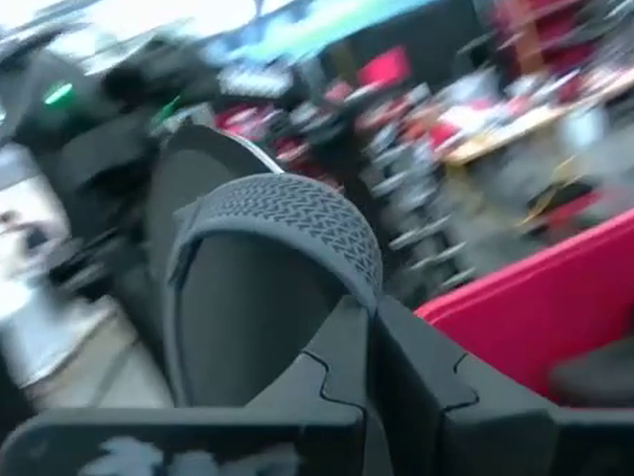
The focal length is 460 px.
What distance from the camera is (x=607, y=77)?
233.2 cm

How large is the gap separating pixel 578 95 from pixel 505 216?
0.708 m

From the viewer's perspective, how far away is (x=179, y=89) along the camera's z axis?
0.399 m

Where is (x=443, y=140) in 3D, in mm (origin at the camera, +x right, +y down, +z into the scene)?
(657, -503, 2357)

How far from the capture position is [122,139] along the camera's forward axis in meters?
0.313

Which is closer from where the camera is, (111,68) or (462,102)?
(111,68)

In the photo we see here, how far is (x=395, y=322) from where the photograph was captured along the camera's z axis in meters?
0.089

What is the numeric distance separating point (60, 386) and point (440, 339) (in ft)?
13.497

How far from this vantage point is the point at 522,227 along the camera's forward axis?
8.032 feet

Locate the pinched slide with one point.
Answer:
(272,254)

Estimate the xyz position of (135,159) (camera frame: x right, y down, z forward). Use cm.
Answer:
(-12.3, -5.3, 30.9)

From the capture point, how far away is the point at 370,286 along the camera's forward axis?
103 millimetres

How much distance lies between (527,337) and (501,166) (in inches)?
88.97

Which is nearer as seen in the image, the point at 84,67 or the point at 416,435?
the point at 416,435

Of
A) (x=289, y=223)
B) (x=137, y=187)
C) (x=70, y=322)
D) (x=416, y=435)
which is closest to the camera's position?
(x=416, y=435)

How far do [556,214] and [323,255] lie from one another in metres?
2.579

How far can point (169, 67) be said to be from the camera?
0.391 m

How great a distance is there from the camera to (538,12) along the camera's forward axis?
11.810 ft
